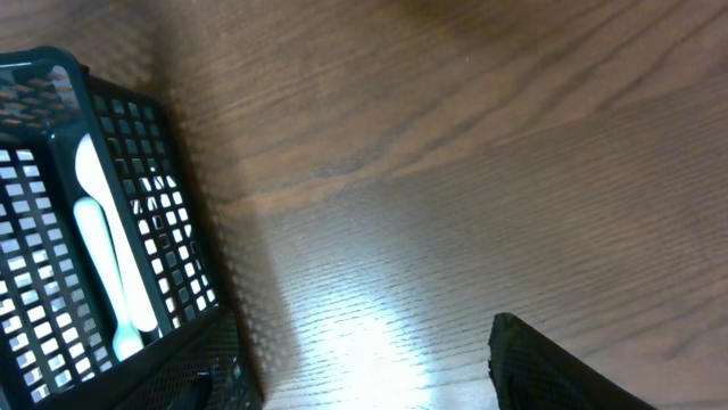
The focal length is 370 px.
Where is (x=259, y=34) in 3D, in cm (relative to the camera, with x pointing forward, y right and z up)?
(25.7, -7.1, 11.8)

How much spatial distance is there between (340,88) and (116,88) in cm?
13.9

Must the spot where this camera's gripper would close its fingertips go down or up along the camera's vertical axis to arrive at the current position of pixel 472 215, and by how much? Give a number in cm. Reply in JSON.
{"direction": "up", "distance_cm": 2.6}

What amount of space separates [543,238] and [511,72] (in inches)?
4.51

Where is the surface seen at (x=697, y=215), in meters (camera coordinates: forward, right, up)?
(0.240, 0.222, -0.008)

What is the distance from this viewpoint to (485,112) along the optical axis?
0.810ft

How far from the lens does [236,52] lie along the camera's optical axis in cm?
26.1

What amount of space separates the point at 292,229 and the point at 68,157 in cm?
18.4

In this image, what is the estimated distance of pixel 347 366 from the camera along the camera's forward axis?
0.941ft

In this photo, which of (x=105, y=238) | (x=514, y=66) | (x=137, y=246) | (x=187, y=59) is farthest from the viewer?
(x=105, y=238)

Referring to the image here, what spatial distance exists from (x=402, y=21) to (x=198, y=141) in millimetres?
169

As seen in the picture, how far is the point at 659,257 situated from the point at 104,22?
1.401 ft

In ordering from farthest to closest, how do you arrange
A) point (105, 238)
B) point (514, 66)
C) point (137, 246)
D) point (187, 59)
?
point (105, 238), point (187, 59), point (514, 66), point (137, 246)

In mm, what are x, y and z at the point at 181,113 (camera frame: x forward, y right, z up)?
(272, -133, 67)

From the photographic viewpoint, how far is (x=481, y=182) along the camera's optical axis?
0.254 meters

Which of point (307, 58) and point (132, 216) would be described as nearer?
point (132, 216)

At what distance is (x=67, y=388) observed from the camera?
0.851ft

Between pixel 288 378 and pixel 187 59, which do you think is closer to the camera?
pixel 187 59

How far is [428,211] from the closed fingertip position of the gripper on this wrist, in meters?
0.176

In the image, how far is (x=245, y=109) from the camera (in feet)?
0.874

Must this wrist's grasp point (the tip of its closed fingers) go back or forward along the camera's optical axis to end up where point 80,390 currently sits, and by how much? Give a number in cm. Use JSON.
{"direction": "back", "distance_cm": 3.8}

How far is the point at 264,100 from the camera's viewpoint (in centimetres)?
26.4

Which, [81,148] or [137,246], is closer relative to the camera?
[137,246]

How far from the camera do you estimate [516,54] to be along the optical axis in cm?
23.9

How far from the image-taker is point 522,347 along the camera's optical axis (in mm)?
78

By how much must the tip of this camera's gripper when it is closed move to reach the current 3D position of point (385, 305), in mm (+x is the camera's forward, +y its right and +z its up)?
(181, 18, -42)

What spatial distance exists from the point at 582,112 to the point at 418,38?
119mm
